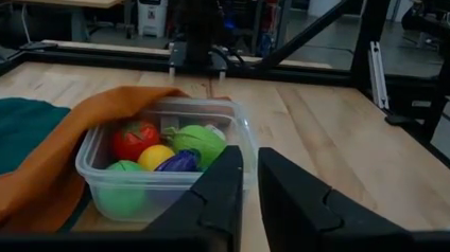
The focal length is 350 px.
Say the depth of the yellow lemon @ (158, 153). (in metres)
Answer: The estimated depth of the yellow lemon @ (158, 153) from the camera is 0.362 m.
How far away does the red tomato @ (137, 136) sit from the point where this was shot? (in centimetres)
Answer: The red tomato @ (137, 136) sits 38.3 cm from the camera.
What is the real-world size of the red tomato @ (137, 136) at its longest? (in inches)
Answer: The estimated length of the red tomato @ (137, 136) is 2.1 in.
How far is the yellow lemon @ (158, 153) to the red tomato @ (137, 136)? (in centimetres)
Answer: Going straight from the yellow lemon @ (158, 153) to the red tomato @ (137, 136) covers 3.8 cm.
